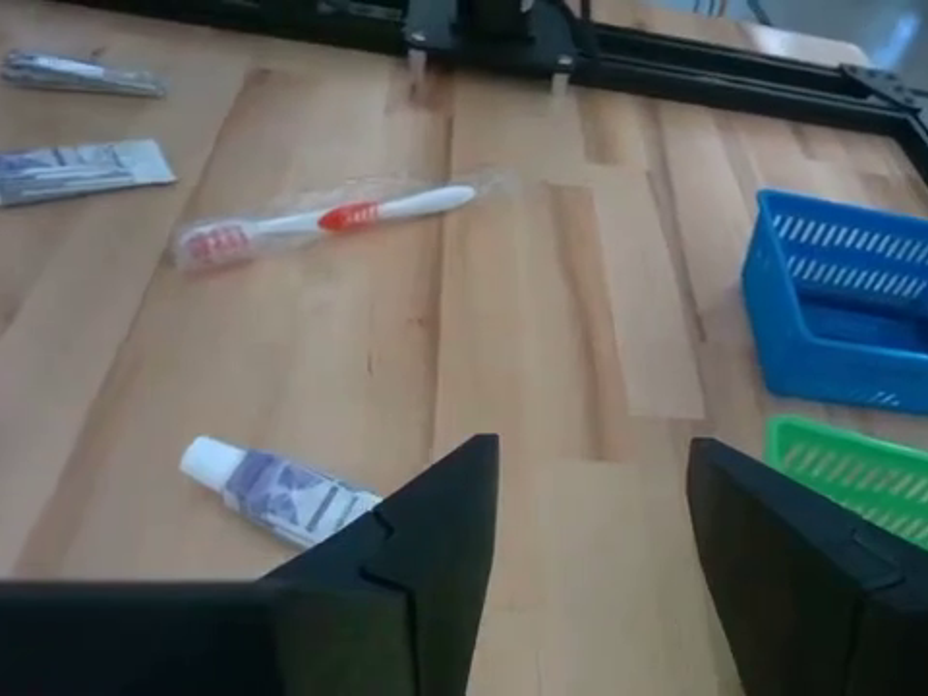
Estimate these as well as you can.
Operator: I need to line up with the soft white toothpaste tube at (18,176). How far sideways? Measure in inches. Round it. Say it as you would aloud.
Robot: ten inches left
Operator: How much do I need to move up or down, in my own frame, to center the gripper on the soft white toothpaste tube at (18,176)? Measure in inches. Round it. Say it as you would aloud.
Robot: one inch up
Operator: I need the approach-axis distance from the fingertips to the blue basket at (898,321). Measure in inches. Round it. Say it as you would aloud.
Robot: eleven inches
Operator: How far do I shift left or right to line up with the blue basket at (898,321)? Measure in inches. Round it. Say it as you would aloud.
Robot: eight inches right
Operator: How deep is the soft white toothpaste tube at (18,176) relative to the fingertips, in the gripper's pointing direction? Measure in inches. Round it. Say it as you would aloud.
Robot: eight inches
